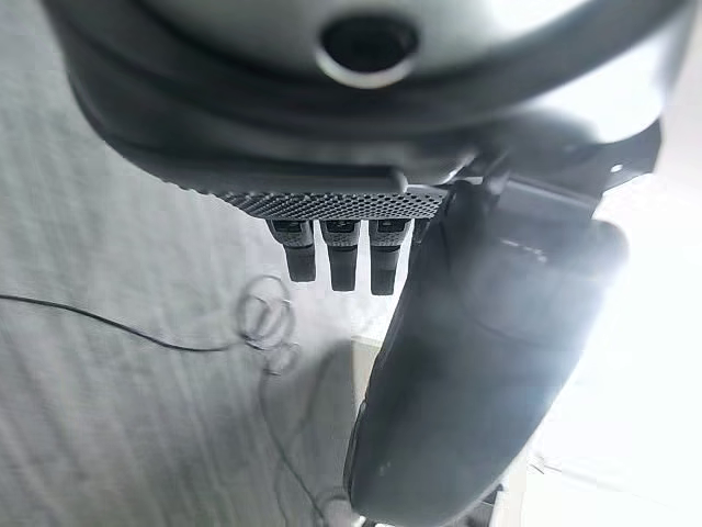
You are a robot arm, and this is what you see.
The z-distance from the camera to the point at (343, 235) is fourteen centimetres.
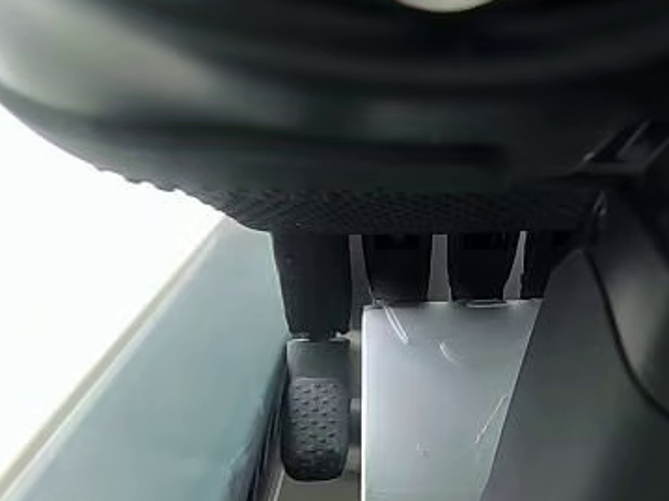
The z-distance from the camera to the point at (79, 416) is ten centimetres.
